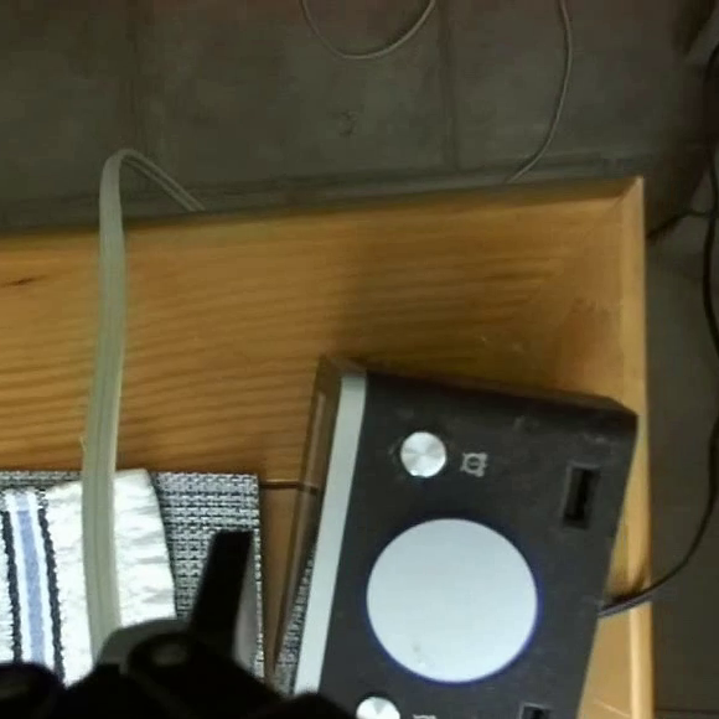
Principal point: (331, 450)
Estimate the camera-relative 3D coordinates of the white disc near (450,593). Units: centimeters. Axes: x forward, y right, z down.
(21.4, 2.8, 3.3)
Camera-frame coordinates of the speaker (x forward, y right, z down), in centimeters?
(21.1, 3.1, 0.5)
